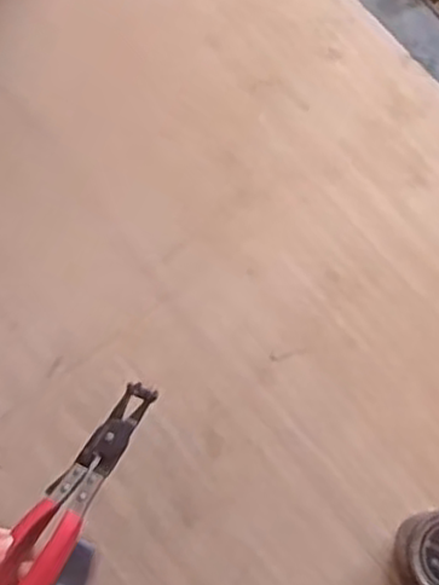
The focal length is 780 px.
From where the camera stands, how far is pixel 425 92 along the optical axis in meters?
1.666

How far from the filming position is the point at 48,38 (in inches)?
65.11

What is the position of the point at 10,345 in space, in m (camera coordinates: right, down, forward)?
(-0.384, 0.096, 1.428)

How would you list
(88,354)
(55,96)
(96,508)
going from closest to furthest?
(96,508)
(88,354)
(55,96)

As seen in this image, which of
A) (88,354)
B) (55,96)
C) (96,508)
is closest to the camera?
(96,508)

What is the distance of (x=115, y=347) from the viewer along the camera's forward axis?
147.0 centimetres

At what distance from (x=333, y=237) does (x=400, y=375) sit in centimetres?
30.2

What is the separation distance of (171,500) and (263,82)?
2.931 ft

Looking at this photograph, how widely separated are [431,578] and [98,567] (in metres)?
0.548

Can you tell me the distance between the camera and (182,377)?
1.441m

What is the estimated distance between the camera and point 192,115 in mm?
1641

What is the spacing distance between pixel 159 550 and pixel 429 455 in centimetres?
52.7

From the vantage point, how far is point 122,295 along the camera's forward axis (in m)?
1.493

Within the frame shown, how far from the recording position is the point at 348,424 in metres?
1.442

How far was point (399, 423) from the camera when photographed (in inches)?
57.49

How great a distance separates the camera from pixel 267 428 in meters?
1.408

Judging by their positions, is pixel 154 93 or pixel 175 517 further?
pixel 154 93

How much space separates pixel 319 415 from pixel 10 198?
0.738 m

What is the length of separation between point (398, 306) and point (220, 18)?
74.8 cm

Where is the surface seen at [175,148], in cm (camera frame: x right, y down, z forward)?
(-9.0, -30.1, 160.9)

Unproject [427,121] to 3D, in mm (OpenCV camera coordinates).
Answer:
(446, -367, 1652)

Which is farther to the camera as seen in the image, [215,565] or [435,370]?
[435,370]

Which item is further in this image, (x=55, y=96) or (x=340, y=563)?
(x=55, y=96)
